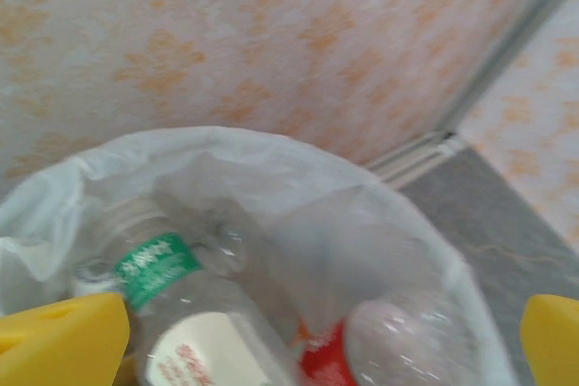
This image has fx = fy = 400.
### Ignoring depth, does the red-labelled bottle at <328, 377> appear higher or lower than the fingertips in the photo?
lower

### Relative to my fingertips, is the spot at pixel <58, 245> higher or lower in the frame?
higher

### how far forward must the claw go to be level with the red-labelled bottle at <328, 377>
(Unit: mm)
67 millimeters

